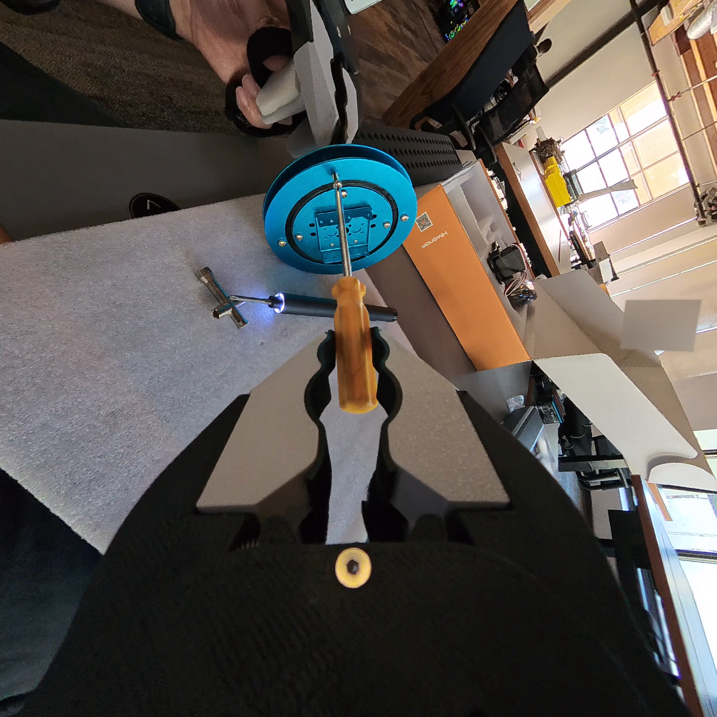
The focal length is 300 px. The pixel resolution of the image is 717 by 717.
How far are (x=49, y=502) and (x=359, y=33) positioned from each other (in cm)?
382.4

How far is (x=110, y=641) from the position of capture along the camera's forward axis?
0.045 metres

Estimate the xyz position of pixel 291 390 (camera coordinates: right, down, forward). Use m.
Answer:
(-0.021, 0.010, 0.095)

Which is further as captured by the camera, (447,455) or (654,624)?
(654,624)

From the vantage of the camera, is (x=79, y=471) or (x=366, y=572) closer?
(x=366, y=572)

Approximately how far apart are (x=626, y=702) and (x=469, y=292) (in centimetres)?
44.5

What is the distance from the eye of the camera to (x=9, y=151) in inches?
6.17

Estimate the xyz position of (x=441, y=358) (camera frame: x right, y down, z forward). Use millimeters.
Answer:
(120, 0, 435)

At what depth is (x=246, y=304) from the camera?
0.228 meters

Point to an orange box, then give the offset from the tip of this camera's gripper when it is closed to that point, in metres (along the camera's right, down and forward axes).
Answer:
(458, 279), offset (0.146, -0.102, 0.285)

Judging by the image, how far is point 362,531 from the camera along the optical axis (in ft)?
0.802

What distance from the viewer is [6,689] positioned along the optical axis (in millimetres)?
197

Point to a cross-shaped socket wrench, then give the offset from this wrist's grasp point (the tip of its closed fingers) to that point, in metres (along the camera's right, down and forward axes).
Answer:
[225, 302], offset (-0.091, -0.025, 0.055)

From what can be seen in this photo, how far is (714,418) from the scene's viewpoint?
3239mm

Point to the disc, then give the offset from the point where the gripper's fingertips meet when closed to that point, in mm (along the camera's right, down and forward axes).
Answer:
(277, 209), offset (-55, -90, 56)

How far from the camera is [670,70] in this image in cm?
476.6

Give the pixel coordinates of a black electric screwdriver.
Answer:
[330,307]

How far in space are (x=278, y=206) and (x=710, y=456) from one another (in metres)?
5.060

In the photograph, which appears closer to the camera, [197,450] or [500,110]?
[197,450]

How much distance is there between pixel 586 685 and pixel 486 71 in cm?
227.8

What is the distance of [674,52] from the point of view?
467.9 cm
